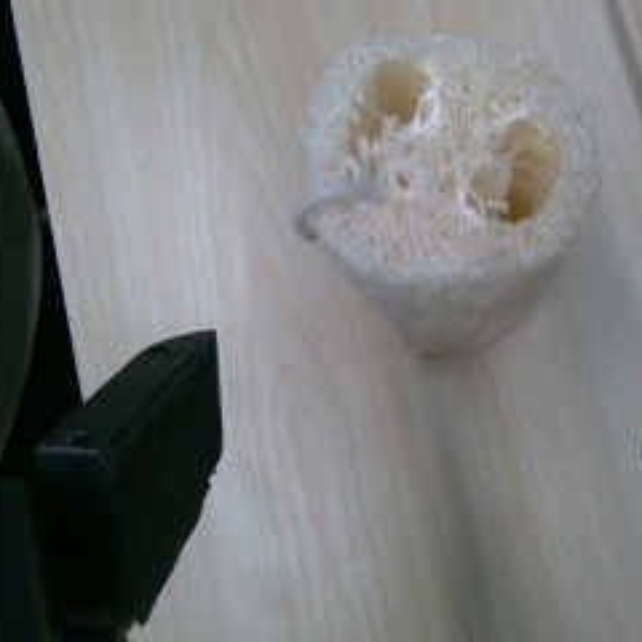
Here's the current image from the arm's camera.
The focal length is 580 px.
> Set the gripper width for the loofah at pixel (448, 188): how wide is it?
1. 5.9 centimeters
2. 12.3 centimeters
1.
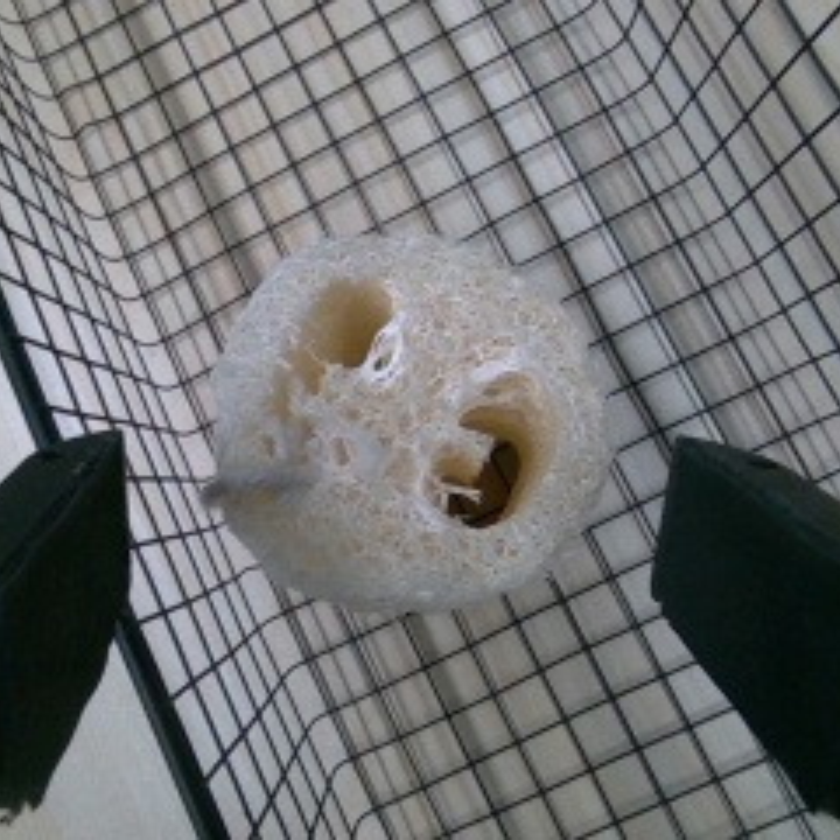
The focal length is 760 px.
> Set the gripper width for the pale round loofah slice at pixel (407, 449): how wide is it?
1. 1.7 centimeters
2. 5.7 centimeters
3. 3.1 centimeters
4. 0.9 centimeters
2.
